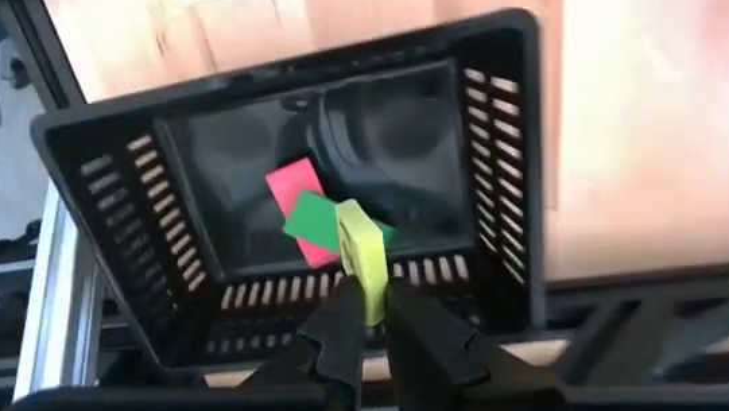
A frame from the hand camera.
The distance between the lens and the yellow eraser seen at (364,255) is 10.1 cm.
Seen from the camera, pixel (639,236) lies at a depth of 19.8 cm.
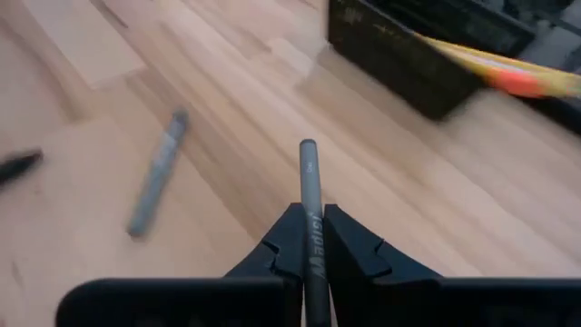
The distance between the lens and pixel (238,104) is 21.1 cm.
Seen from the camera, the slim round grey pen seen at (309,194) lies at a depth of 10.4 cm.
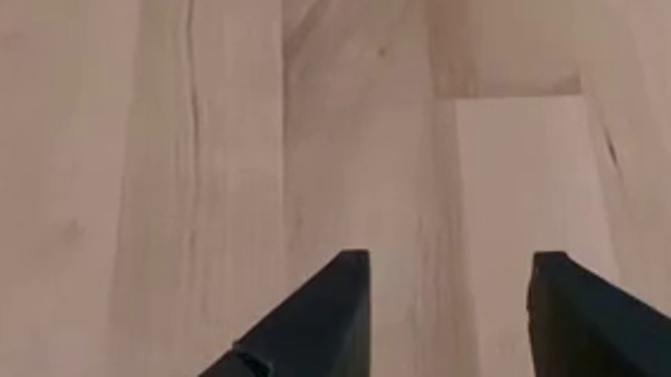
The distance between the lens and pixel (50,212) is 21.9 cm.
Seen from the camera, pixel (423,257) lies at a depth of 21.2 cm.
